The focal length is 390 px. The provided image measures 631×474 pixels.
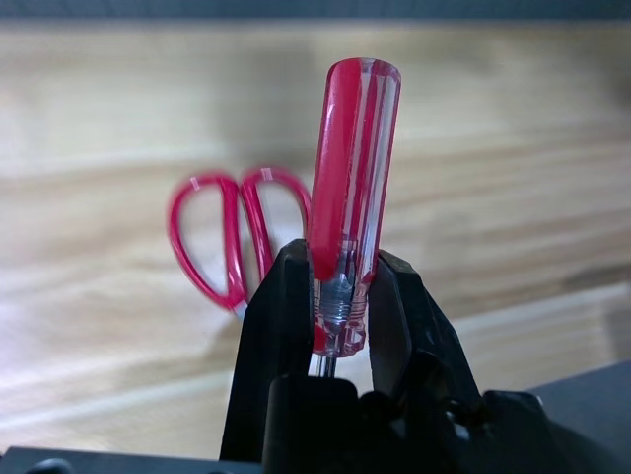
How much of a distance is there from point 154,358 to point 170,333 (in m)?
0.017

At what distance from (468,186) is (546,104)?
11.3 centimetres

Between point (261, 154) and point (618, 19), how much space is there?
359 mm

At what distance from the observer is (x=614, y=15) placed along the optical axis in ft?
1.165

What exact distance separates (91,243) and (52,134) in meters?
0.085

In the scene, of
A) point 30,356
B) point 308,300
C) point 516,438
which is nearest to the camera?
point 516,438

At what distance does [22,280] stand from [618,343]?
39.6cm

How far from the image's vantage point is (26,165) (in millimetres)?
256

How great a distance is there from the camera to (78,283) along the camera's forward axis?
239mm

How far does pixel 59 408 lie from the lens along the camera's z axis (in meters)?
0.218

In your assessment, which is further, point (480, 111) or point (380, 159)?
point (480, 111)

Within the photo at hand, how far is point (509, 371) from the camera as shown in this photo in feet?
0.836

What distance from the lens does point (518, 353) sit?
25.9cm

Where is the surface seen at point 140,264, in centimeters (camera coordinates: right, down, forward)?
(-11.0, 1.6, 24.7)

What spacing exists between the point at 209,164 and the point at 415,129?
158 millimetres

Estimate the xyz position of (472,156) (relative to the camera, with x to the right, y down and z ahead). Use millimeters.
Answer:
(124, -64, 301)

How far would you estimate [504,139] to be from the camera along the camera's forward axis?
0.310 metres

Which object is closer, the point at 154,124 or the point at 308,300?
the point at 308,300

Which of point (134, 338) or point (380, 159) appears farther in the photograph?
point (134, 338)

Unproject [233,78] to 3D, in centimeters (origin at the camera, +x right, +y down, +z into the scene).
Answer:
(-6.1, -12.2, 29.5)

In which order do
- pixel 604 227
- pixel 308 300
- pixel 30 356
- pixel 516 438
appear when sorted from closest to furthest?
pixel 516 438, pixel 308 300, pixel 30 356, pixel 604 227

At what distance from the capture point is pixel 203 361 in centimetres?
23.4

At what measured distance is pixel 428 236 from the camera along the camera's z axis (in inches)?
10.89
